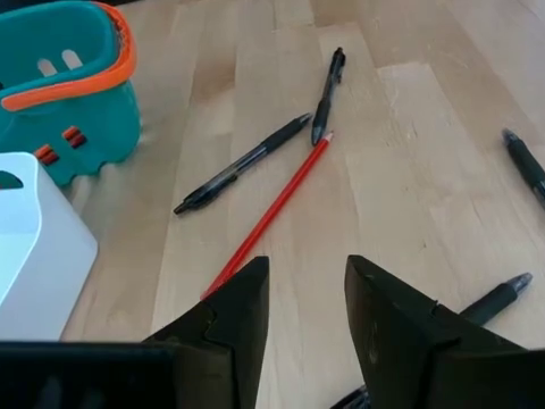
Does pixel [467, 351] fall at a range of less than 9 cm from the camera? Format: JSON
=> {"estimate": true}
